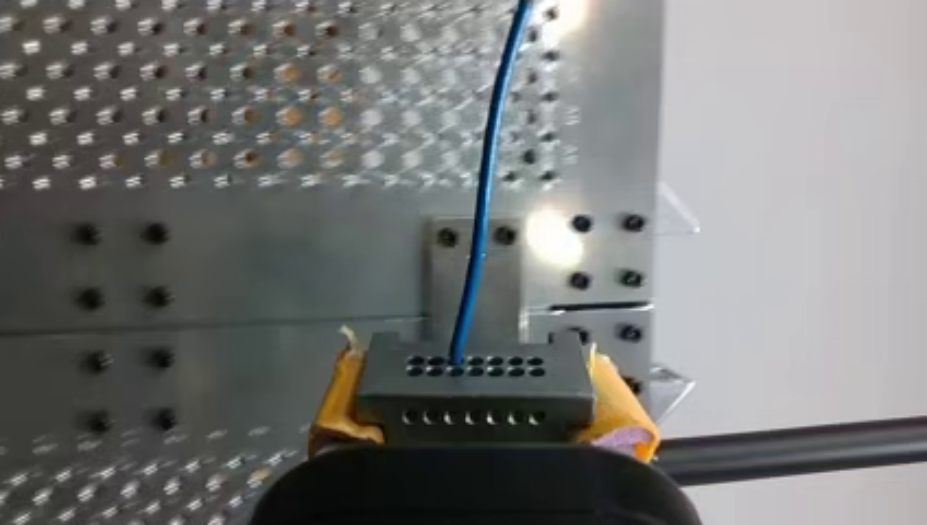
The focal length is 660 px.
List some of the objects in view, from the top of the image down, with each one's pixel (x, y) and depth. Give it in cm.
clear plastic piece: [674, 217], 37.5 cm
metal bracket: [499, 302], 34.3 cm
clear plastic piece: [667, 388], 38.8 cm
black rod: [840, 447], 43.1 cm

